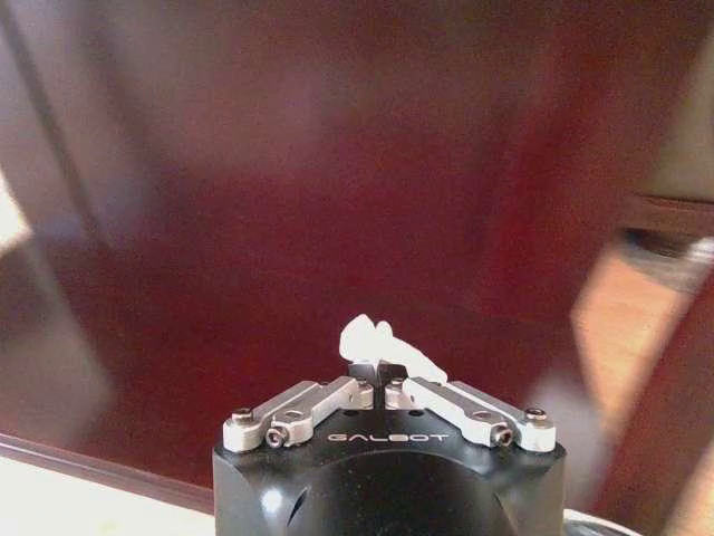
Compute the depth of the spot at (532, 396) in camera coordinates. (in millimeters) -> 495 mm
